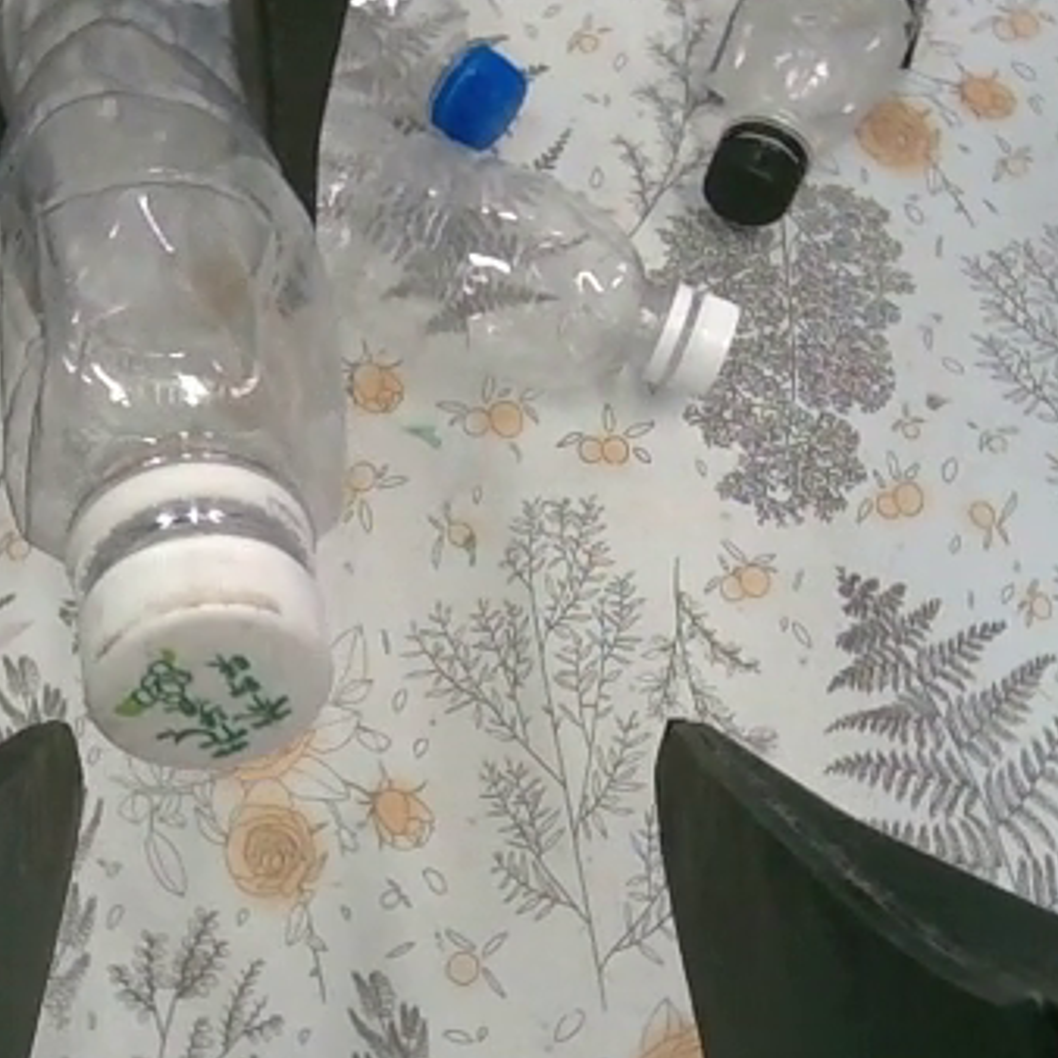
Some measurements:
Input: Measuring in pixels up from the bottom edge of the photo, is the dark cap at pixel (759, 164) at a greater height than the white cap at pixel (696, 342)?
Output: Yes.
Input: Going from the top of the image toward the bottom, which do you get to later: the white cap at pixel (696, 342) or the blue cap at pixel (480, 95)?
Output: The white cap.
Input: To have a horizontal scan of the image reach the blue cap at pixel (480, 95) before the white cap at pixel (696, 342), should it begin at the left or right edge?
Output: Left.
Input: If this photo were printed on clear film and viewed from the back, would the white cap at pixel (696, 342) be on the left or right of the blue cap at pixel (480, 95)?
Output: Left.
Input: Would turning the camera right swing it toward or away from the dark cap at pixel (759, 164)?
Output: Toward.
